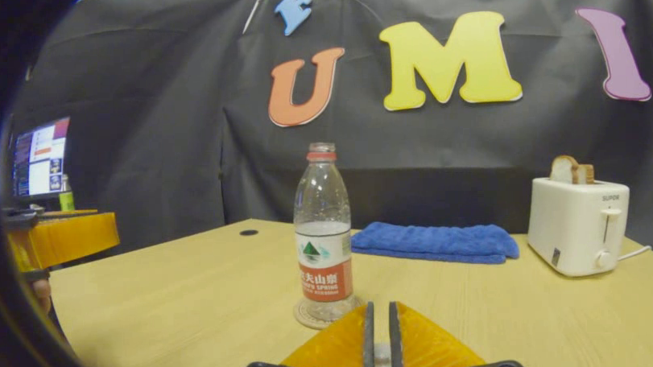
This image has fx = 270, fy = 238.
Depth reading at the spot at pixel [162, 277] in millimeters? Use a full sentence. The estimated depth of the spot at pixel [162, 277] from the camera is 424mm.
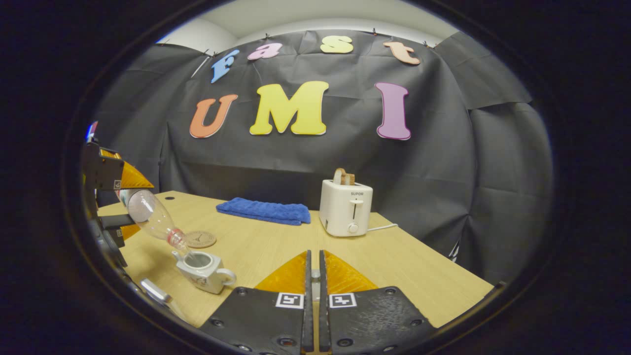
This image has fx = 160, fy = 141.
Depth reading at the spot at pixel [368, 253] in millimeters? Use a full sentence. The estimated depth of the spot at pixel [368, 253] from the camera is 361mm.
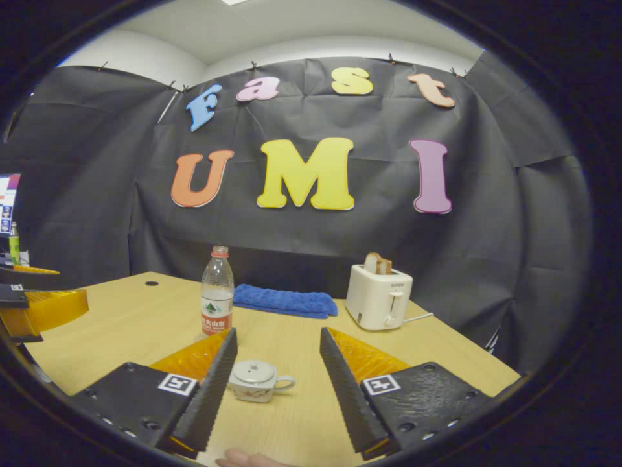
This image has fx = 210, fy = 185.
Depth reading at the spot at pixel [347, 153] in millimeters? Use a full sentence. The estimated depth of the spot at pixel [347, 153] from the camera is 749mm.
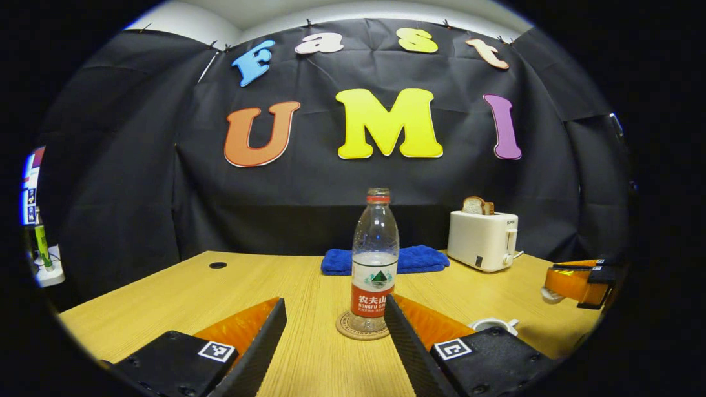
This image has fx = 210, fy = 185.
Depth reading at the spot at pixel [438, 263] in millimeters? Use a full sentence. The estimated depth of the spot at pixel [438, 263] from the camera is 477mm.
